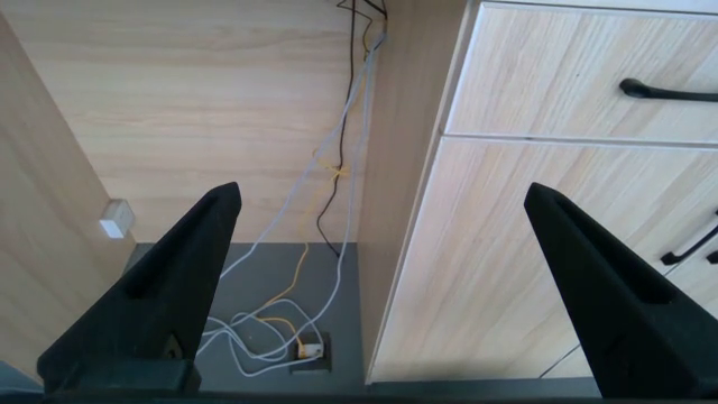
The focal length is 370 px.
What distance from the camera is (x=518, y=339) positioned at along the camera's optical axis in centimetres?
73.1

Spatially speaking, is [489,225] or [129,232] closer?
[489,225]

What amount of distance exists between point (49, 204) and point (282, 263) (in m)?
0.575

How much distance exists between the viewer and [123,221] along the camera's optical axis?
1042mm

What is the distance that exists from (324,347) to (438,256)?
602 millimetres

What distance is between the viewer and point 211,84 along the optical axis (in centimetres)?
82.9

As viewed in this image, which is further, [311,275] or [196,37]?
[311,275]

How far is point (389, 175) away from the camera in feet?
2.092

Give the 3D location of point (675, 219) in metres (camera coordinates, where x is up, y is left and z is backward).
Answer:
(-0.003, -0.409, -0.488)

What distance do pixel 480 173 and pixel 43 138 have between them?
0.906m

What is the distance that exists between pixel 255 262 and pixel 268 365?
1.013 ft

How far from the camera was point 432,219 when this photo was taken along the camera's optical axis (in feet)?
1.558

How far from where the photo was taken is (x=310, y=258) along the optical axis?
1.173 m

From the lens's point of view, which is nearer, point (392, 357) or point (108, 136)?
point (392, 357)

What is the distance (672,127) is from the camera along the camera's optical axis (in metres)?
0.384

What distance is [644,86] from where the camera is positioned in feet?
1.112

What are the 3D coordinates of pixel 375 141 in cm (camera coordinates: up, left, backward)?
(15.4, -4.0, -79.3)

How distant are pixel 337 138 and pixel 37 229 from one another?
0.673m

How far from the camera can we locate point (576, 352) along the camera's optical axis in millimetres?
781

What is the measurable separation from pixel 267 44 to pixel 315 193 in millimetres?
418

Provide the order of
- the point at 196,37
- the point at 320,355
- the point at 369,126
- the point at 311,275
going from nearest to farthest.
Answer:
the point at 196,37 < the point at 369,126 < the point at 320,355 < the point at 311,275

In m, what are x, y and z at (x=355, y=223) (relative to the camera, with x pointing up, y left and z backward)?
(-0.025, 0.004, -1.152)

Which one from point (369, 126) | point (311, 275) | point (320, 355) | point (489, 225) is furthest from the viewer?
point (311, 275)
